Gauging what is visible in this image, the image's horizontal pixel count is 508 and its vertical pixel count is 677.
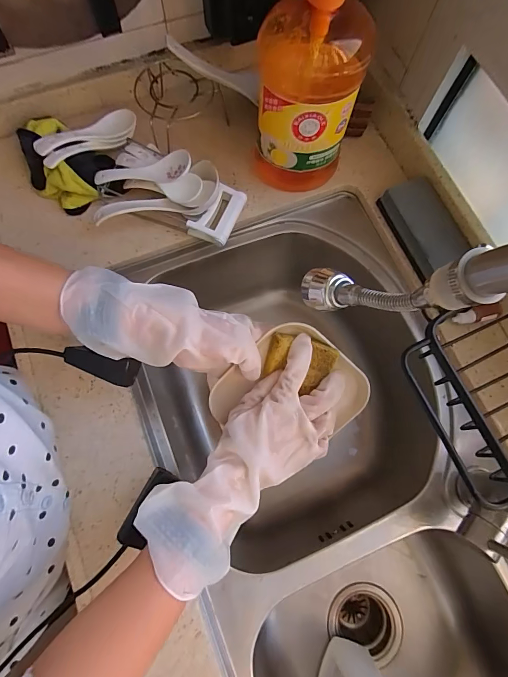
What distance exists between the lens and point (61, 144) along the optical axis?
0.475 metres

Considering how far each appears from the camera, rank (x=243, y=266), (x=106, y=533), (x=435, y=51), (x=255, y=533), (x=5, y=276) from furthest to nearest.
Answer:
(x=243, y=266)
(x=255, y=533)
(x=435, y=51)
(x=106, y=533)
(x=5, y=276)

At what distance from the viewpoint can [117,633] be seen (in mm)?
262

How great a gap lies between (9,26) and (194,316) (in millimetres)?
380

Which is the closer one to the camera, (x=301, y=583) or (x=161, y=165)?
(x=301, y=583)

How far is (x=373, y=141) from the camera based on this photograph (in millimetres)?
559

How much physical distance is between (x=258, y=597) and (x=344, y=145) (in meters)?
0.615

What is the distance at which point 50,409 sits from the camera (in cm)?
42.1

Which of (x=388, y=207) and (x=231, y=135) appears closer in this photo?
(x=388, y=207)

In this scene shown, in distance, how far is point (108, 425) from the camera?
1.373 ft

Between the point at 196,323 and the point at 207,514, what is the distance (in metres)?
0.168

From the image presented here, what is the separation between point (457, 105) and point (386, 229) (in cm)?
17.8

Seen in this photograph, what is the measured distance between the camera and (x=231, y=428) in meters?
0.354

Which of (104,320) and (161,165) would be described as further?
(161,165)

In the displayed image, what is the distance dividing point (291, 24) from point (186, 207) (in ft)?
0.710

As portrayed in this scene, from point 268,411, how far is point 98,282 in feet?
0.655

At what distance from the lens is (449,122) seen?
501 millimetres

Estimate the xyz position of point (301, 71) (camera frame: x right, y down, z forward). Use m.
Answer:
(0.047, -0.265, 0.358)

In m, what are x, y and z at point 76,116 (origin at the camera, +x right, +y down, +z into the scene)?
(-0.263, -0.329, 0.532)

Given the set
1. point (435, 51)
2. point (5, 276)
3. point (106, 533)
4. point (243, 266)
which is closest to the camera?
point (5, 276)

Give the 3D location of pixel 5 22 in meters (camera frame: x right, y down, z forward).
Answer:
(-0.263, -0.336, 0.382)

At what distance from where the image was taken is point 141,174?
0.471 meters

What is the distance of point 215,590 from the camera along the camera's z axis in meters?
0.396
